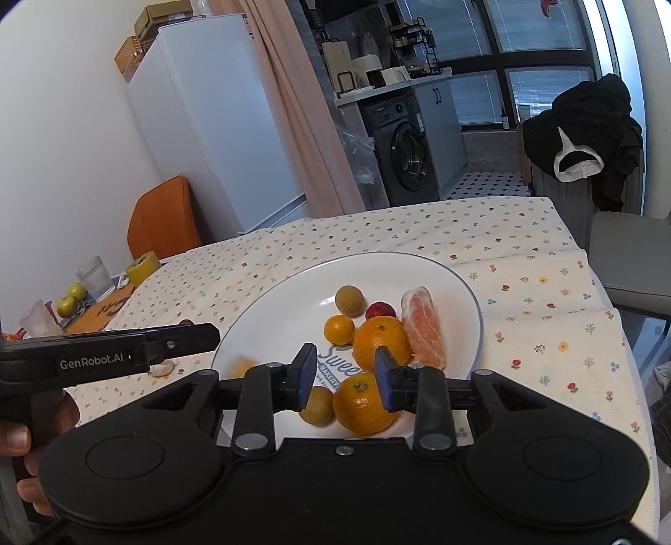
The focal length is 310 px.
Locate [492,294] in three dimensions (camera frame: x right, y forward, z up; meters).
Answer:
(0.126, 0.248, -0.015)

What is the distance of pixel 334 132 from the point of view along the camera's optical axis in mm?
1226

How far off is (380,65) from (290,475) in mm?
2334

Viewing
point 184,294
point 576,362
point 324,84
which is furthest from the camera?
point 324,84

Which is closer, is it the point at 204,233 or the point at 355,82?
the point at 204,233

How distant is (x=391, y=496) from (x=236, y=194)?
1.124 metres

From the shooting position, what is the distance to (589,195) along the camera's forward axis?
2.560 ft

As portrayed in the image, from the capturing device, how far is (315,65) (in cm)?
120.7

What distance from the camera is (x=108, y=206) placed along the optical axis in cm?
109.3

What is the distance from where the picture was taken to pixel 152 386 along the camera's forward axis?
0.949 feet

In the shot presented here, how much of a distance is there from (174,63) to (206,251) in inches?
29.12

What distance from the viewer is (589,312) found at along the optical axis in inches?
6.93

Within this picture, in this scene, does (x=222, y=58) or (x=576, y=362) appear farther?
(x=222, y=58)

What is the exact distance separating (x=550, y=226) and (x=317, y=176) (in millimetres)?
1071

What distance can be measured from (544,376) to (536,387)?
10 mm

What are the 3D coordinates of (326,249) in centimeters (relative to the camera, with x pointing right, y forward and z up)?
(-2.6, 42.7, 3.8)

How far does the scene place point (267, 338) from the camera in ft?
0.897

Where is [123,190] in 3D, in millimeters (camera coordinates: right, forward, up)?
(-1022, 1138, 403)

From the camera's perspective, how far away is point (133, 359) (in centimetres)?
12.1

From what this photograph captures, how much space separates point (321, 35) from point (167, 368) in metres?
1.737

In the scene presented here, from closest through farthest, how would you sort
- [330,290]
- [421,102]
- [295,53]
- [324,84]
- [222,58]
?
[330,290]
[222,58]
[295,53]
[324,84]
[421,102]

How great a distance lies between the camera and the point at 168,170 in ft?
3.829

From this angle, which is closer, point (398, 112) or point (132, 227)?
point (132, 227)
